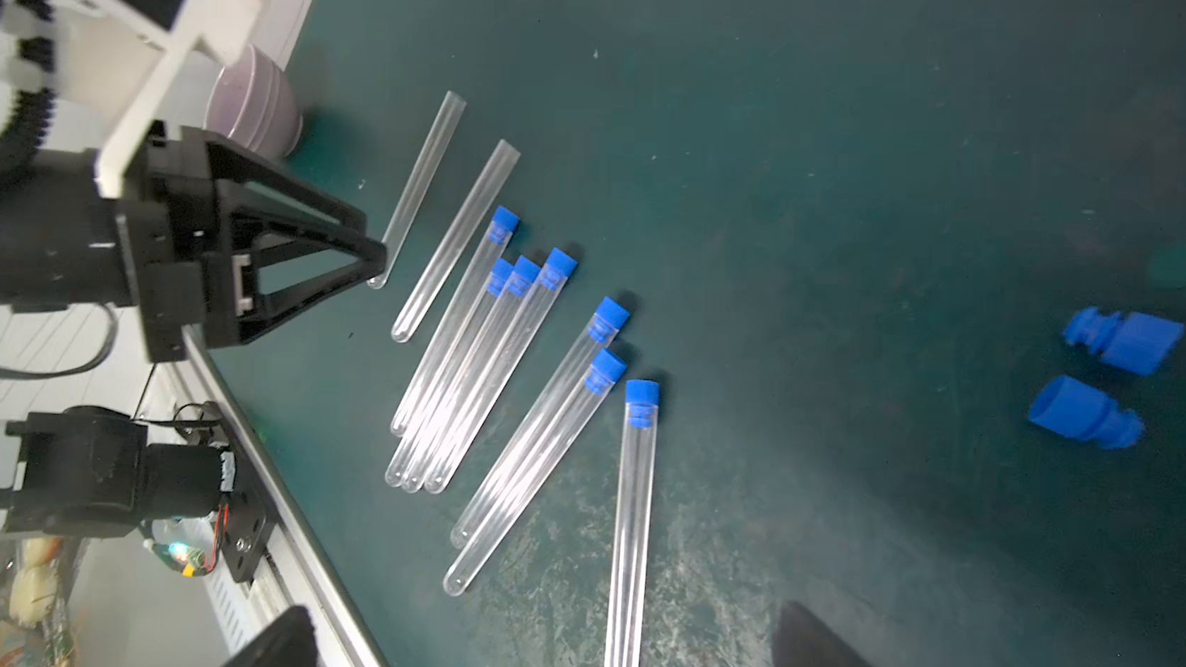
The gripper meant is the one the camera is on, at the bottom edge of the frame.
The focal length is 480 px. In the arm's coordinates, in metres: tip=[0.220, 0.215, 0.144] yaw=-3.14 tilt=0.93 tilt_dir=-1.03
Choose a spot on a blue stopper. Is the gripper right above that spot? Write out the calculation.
Blue stopper: pixel (1074, 411)
Spot straight below the gripper: (718, 576)
Error right in the picture ≈ 0.112 m
Error up in the picture ≈ 0.051 m
Picture right, in the arm's axes = (cos(yaw), sin(yaw)) = (cos(-3.14), sin(-3.14)) = (-1.000, -0.002)
Picture up, in the arm's axes = (-sin(yaw), cos(yaw)) = (0.002, -1.000)
Move = error right · picture right + error up · picture up = 0.112 · (-1.000, -0.002) + 0.051 · (0.002, -1.000) = (-0.112, -0.051) m
New position = tip + move = (0.220, 0.215) + (-0.112, -0.051) = (0.108, 0.164) m
Distance to move = √((-0.112)² + (-0.051)²) = 0.123 m
Lined up (within 0.02 m)? 0.123 ≥ 0.02, so no
